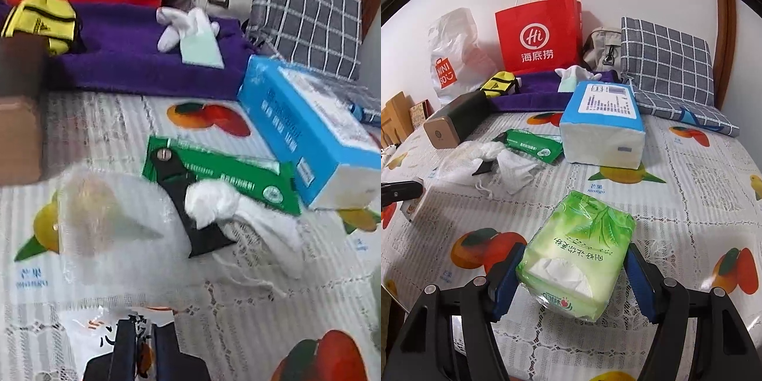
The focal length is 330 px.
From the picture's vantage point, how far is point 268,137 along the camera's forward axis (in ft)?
0.993

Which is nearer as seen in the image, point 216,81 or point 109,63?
point 109,63

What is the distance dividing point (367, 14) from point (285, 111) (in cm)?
62.1

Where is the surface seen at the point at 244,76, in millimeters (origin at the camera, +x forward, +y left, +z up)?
(324, -59, 120)

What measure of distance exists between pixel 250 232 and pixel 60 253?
0.126 metres

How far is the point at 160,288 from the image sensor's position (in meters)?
0.172

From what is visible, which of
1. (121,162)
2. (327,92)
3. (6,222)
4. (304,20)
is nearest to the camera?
(6,222)

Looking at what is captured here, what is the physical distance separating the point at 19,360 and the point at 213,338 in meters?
0.101

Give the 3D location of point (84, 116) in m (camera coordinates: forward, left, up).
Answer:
(0.261, 0.087, 0.066)

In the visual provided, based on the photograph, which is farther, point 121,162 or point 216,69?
point 216,69

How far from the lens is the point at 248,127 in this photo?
0.318 meters

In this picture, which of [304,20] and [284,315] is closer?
[284,315]

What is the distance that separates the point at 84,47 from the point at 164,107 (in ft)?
0.422

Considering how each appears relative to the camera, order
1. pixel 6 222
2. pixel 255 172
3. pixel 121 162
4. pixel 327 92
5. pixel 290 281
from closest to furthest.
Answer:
pixel 6 222 → pixel 290 281 → pixel 121 162 → pixel 255 172 → pixel 327 92

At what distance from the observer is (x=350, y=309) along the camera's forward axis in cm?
20.1

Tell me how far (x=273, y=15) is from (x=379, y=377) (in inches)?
18.11

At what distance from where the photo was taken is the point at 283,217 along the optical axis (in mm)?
223

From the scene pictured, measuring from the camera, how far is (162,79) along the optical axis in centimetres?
29.9

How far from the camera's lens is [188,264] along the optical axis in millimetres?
188

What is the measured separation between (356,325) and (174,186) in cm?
16.2

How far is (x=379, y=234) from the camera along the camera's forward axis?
270mm

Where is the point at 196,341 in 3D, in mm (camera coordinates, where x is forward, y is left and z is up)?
(156, -5, -78)

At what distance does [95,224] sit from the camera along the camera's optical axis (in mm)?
187
